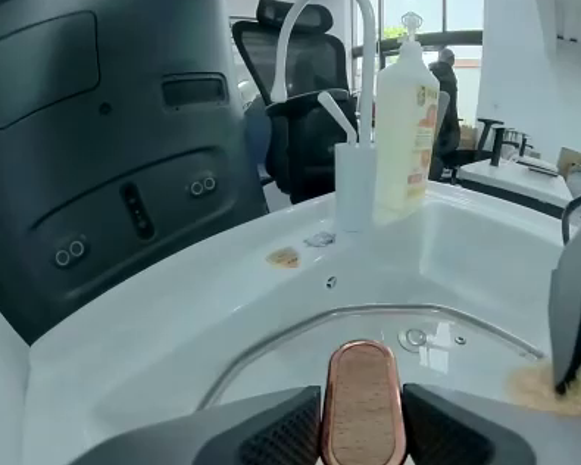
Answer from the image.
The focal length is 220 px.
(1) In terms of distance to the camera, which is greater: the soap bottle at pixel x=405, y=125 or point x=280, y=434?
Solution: soap bottle at pixel x=405, y=125
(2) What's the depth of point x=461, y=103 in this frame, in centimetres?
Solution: 328.2
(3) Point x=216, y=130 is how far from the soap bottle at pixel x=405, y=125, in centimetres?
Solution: 32.2
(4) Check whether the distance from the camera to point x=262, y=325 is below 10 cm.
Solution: No
